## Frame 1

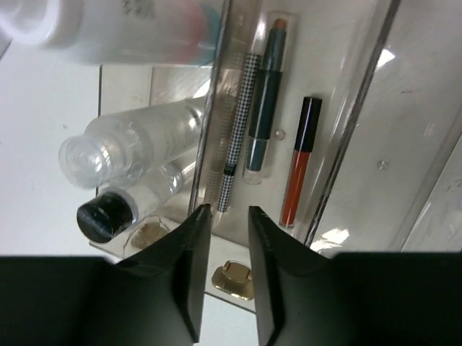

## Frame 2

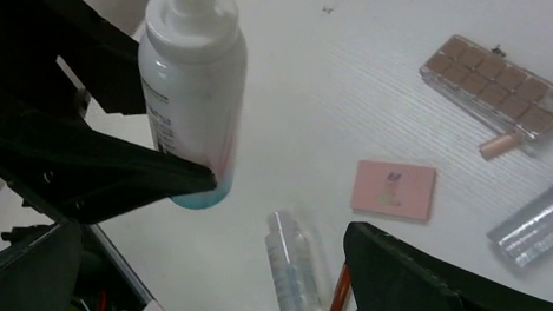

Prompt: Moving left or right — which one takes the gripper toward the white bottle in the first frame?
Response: left

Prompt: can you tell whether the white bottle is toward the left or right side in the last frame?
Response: left

